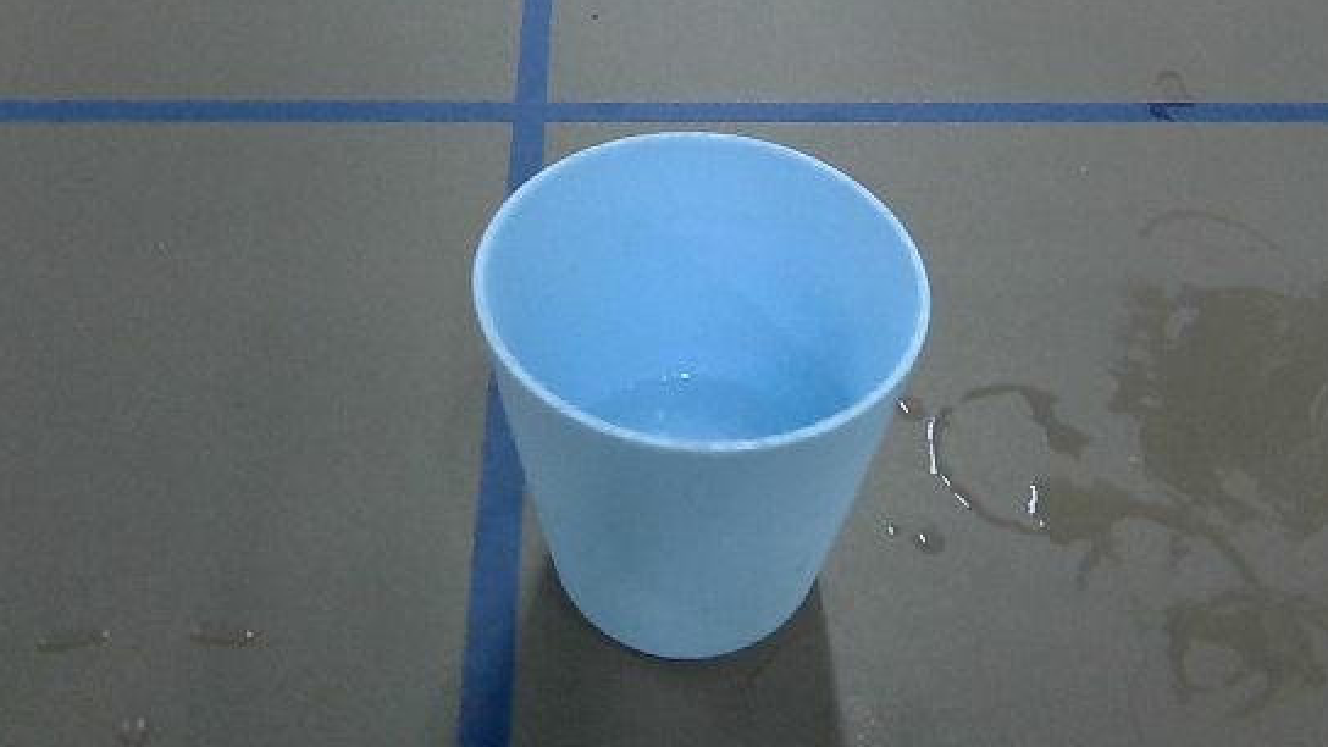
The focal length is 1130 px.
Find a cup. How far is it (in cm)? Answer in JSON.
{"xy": [701, 306], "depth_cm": 24.0}
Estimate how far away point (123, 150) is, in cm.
33.3
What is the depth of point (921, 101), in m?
0.380
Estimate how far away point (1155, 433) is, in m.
0.282
